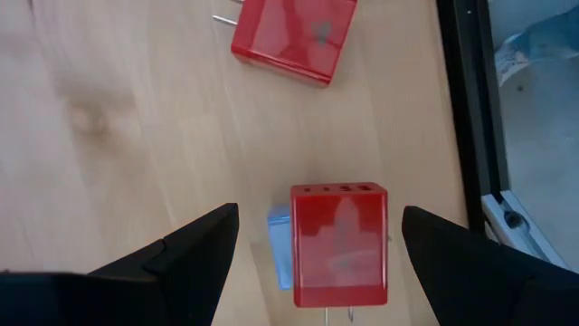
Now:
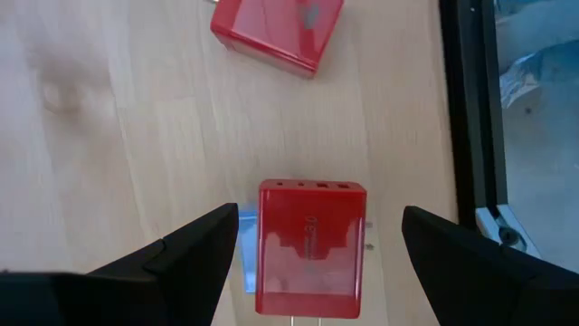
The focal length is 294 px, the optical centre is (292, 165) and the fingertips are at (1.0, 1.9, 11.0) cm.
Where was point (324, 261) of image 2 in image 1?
[352, 256]
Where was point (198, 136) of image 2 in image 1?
[221, 146]
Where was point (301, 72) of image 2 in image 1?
[316, 84]
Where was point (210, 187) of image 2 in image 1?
[236, 192]
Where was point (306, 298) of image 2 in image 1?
[338, 290]
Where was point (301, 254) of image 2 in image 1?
[331, 251]
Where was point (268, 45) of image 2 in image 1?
[285, 62]
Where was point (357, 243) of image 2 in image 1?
[382, 238]
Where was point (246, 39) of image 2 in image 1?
[264, 58]
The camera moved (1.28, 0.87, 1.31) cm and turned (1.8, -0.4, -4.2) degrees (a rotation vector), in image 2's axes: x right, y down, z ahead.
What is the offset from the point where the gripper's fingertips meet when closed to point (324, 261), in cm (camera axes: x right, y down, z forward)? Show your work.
Same point in image 1: (352, 256)
Lens distortion: small
Without the rotation = (352, 256) rotated by (-1.8, 0.4, 4.2) degrees = (348, 271)
Shift in x = 348 − 324 = 24 px
Pixels from centre = 348 − 292 = 56 px
Depth = (focal length × move right − pixels from centre × move ahead) / shift = (294 × 1.28 − 56 × 1.31) / 24 = (376.32 − 73.36) / 24 = 302.96 / 24 = 12.6 cm
Right of the camera = (x − centre x) × depth / focal length = (324 − 292) × 12.6 / 294 = 1.4 cm
Down from the camera = (y − centre y) × depth / focal length = (261 − 165) × 12.6 / 294 = 4.1 cm
Offset = (right, down, depth) − fingertips = (1.4, 4.1, 12.6) − (1.0, 1.9, 11.0) = (0.4, 2.2, 1.6) cm
Is that point where the fingertips would close? no
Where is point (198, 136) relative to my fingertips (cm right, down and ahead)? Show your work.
Same point in image 1: (221, 146)
Lens distortion: small
Without the rotation = (221, 146) rotated by (-1.8, 0.4, 4.2) degrees = (225, 150)
Shift in x = 225 − 198 = 27 px
Pixels from centre = 225 − 292 = -67 px
Depth = (focal length × move right − pixels from centre × move ahead) / shift = (294 × 1.28 − (-67) × 1.31) / 27 = (376.32 − (-87.77)) / 27 = 464.09 / 27 = 17.2 cm
Right of the camera = (x − centre x) × depth / focal length = (198 − 292) × 17.2 / 294 = -5.5 cm
Down from the camera = (y − centre y) × depth / focal length = (136 − 165) × 17.2 / 294 = -1.7 cm
Offset = (right, down, depth) − fingertips = (-5.5, -1.7, 17.2) − (1.0, 1.9, 11.0) = (-6.5, -3.6, 6.2) cm
Is that point where the fingertips would close? no
